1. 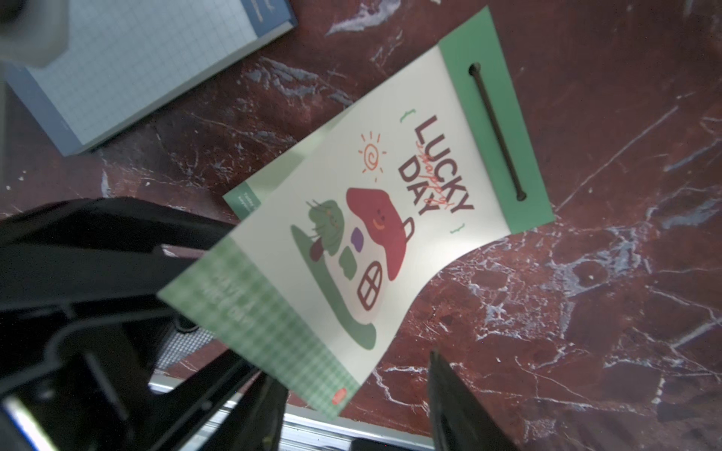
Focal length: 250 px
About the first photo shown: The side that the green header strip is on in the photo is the right.
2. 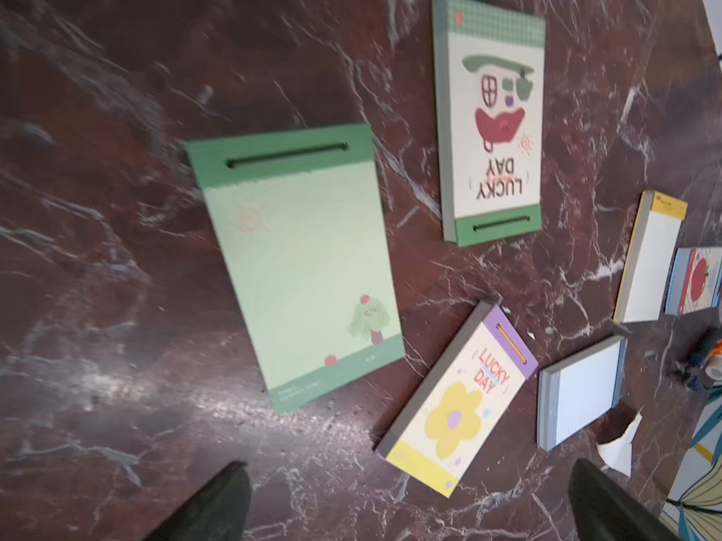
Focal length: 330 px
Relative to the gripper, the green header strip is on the left.
